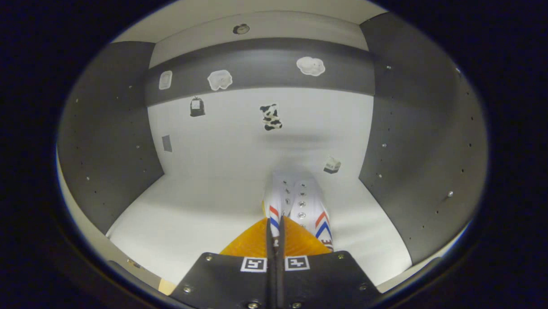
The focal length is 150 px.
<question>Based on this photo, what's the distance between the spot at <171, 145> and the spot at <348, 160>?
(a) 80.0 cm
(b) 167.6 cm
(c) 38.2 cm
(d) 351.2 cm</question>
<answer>c</answer>
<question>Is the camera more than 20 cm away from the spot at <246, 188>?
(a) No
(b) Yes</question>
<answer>b</answer>
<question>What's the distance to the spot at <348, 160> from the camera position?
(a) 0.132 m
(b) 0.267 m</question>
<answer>b</answer>
